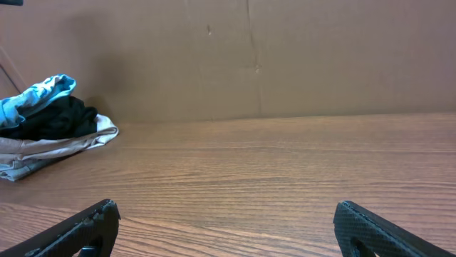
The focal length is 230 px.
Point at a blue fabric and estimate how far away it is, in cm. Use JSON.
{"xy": [19, 106], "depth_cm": 51.9}
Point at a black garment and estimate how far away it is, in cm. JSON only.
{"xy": [64, 121], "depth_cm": 57.0}
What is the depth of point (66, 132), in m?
0.59
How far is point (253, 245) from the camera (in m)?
0.29
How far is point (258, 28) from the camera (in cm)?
53.4
